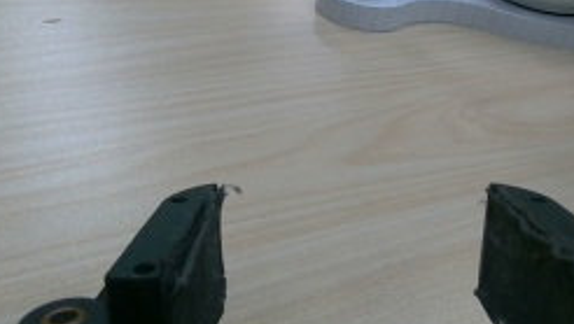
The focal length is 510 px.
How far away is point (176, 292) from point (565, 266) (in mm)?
56

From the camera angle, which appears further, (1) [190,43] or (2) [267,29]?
(2) [267,29]

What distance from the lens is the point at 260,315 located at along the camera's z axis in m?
0.143

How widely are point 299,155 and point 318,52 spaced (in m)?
0.095

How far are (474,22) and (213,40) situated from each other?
176 millimetres

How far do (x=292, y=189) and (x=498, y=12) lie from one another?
22.5 cm

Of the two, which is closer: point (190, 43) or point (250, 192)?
point (250, 192)

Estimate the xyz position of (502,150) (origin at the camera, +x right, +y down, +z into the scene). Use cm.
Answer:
(9.8, -0.5, 22.4)

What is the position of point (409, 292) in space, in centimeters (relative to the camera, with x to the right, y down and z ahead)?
(3.8, 4.1, 15.5)

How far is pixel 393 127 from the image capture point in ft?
0.751

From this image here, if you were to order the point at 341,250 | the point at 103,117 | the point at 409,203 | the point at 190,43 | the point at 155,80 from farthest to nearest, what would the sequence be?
the point at 190,43 > the point at 155,80 > the point at 103,117 > the point at 409,203 > the point at 341,250

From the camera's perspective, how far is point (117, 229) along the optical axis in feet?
0.537

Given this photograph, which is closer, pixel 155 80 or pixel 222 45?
pixel 155 80

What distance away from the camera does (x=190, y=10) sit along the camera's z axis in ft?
0.999

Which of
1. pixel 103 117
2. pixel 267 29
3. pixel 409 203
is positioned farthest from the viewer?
pixel 267 29

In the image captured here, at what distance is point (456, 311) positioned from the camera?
0.151 meters

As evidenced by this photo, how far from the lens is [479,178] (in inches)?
8.09

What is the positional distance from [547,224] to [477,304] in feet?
0.271

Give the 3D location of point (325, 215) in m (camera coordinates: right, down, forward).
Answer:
(0.014, 0.019, 0.179)

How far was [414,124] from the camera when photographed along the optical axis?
232 millimetres

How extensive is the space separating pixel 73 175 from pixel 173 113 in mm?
53

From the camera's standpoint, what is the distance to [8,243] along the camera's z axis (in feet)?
0.508

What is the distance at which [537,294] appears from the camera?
0.257 feet
